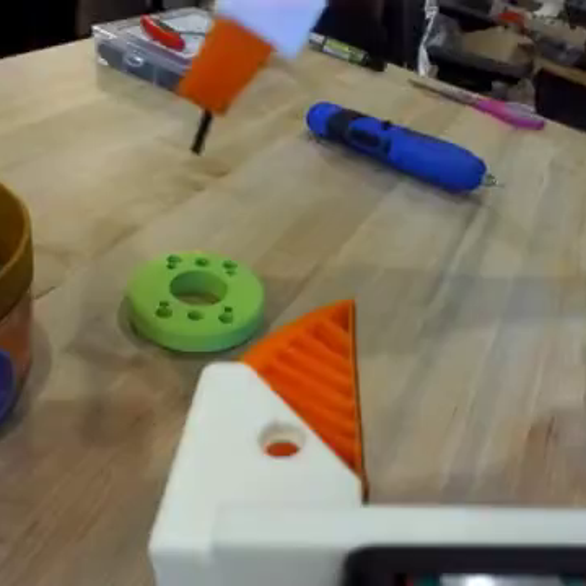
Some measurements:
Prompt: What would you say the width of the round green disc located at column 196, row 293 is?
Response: approximately 8.3 centimeters

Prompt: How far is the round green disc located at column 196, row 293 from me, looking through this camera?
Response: approximately 41.2 centimeters

